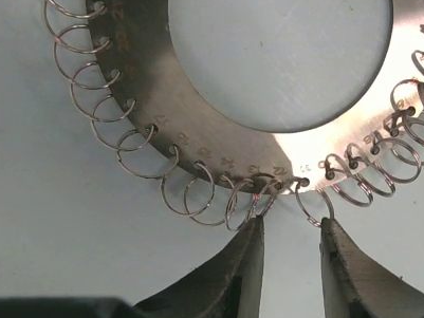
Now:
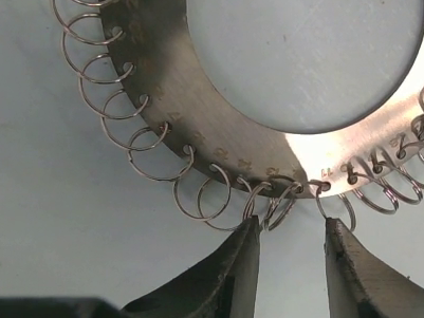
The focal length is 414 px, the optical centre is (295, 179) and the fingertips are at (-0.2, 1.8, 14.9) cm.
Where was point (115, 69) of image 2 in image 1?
[103, 75]
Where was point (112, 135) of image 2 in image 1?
[102, 137]
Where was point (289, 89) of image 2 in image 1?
[267, 91]
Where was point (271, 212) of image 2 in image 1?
[254, 207]
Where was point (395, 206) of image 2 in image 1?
[370, 199]
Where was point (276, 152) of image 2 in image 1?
[257, 151]
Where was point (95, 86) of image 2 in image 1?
[85, 91]
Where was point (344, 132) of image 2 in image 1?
[320, 130]
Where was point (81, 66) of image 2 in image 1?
[72, 73]
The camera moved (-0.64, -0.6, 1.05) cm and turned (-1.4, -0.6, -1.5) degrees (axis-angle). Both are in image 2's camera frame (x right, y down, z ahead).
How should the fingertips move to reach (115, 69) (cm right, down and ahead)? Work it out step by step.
Match in image 1: (103, 75)
Lens distortion: small
With the camera's turn undone = (103, 75) rotated by (1.4, 0.6, 1.5) degrees = (110, 60)
Shift in y = 60 - 69 = -9 px, too small to triangulate
Depth ≈ 14.0 cm
Right of the camera = (x - centre x) · depth / focal length = (115 - 295) · 14.0 / 414 = -6.1 cm
Down from the camera = (y - centre y) · depth / focal length = (69 - 179) · 14.0 / 414 = -3.7 cm
Offset = (right, down, depth) - fingertips = (-6.1, -3.7, 14.0) - (-0.2, 1.8, 14.9) = (-5.9, -5.5, -0.9) cm
Between the fingers? no
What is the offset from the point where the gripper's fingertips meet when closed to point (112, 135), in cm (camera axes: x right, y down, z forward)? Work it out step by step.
Match in image 1: (102, 137)
Lens distortion: small
With the camera's turn undone = (102, 137) rotated by (1.4, 0.6, 1.5) degrees = (108, 122)
Shift in y = 122 - 135 = -13 px
Pixels from centre = 122 - 179 = -57 px
Depth = (focal length · move down - pixels from centre · move ahead) / shift = (414 · (-0.6) - (-57) · 1.05) / (-13) = (-248.4 - (-59.85)) / (-13) = -188.55 / (-13) = 14.5 cm
Right of the camera = (x - centre x) · depth / focal length = (112 - 295) · 14.5 / 414 = -6.4 cm
Down from the camera = (y - centre y) · depth / focal length = (135 - 179) · 14.5 / 414 = -1.5 cm
Offset = (right, down, depth) - fingertips = (-6.4, -1.5, 14.5) - (-0.2, 1.8, 14.9) = (-6.2, -3.3, -0.4) cm
Between the fingers? no
